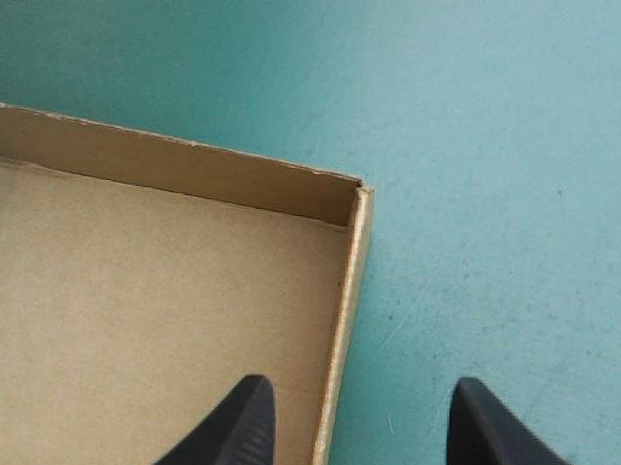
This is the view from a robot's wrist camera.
(1) Find the depth of the box at (x=127, y=278). Reply in plain English.
Solution: Around 33.0 cm.
(2) Tell me the sideways offset of the box at (x=127, y=278) relative to the end effector. Reply in plain English.
Solution: 12.6 cm to the left or so.
